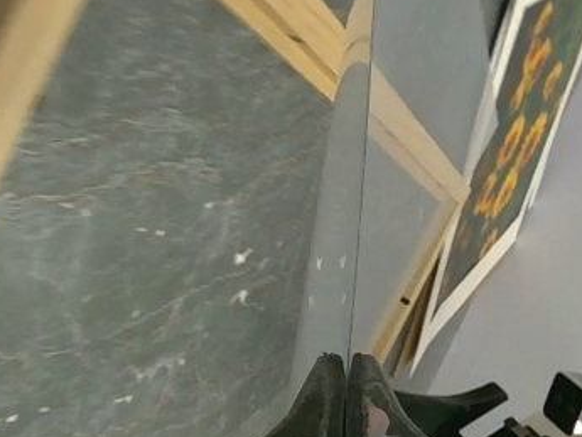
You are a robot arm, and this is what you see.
Prompt: Tell me how far into the scene the spot at pixel x=577, y=183 sits, measured from the camera.
Response: 34.1 inches

Prompt: Where along the depth axis is the spot at pixel x=434, y=44, counting from the camera?
Response: 16.1 inches

Prompt: farther from camera: the spot at pixel x=164, y=97 than the spot at pixel x=275, y=380? True or false?
Response: false

Prompt: Estimate the real-world distance between the spot at pixel x=272, y=176 and the spot at pixel x=164, y=97.
Response: 3.5 inches

Prompt: Depth reading at the spot at pixel x=272, y=176?
Response: 12.4 inches

Prompt: What's the distance from my viewpoint to the spot at pixel x=488, y=304?
Response: 35.4 inches

Prompt: Looking at this photo, what's the depth of the spot at pixel x=188, y=4?
Response: 8.9 inches

